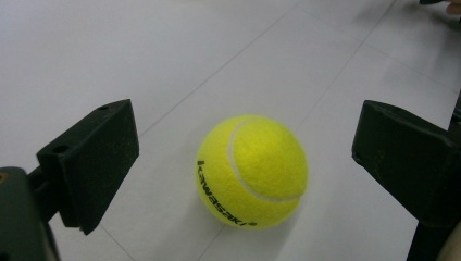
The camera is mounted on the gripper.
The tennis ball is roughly 6 cm across.
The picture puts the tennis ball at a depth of 11 cm.
